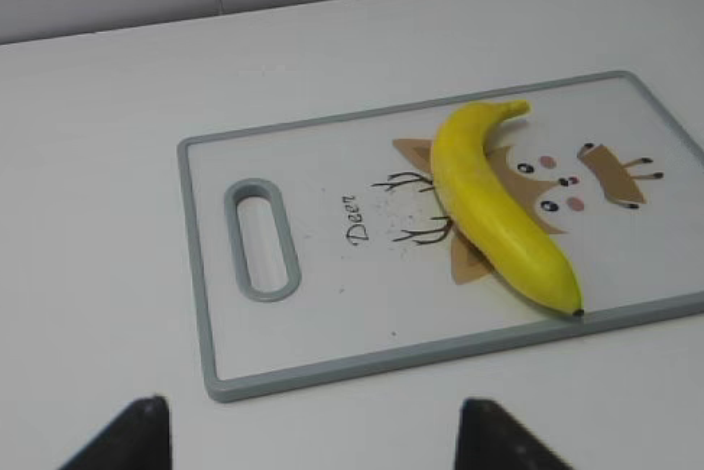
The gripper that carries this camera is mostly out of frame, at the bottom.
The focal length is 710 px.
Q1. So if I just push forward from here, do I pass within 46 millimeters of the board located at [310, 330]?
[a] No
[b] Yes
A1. [a] No

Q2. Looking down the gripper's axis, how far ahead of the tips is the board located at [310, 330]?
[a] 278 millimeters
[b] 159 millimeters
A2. [a] 278 millimeters

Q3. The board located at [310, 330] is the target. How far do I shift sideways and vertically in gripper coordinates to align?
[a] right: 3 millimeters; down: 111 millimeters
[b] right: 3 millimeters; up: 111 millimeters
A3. [a] right: 3 millimeters; down: 111 millimeters

